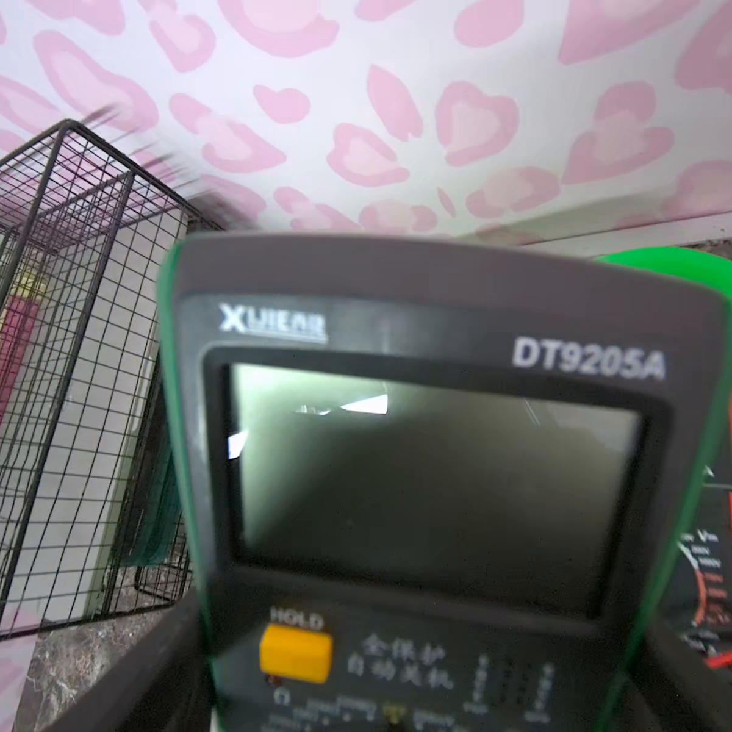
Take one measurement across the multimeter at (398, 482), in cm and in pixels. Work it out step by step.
Real span ~ 7.6 cm
Edges: (179, 482), (699, 482)
Span in the image = 699 - 179 = 520 px
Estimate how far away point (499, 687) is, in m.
0.066
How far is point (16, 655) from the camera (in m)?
0.563
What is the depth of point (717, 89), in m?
0.234
